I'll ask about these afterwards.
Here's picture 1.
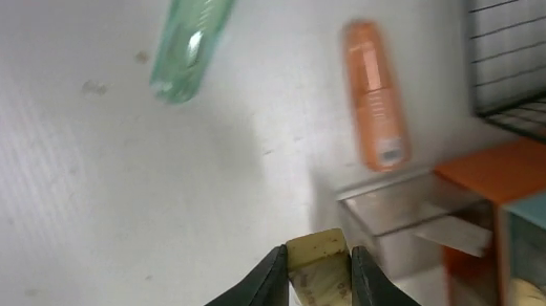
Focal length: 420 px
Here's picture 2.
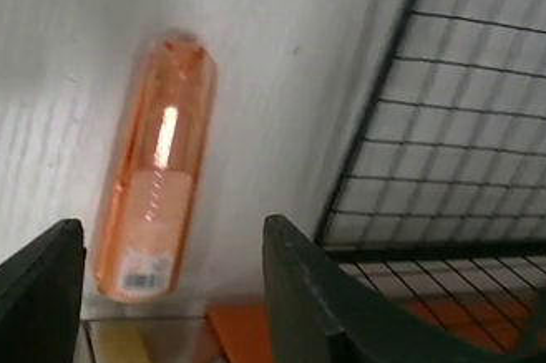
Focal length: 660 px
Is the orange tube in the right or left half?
left

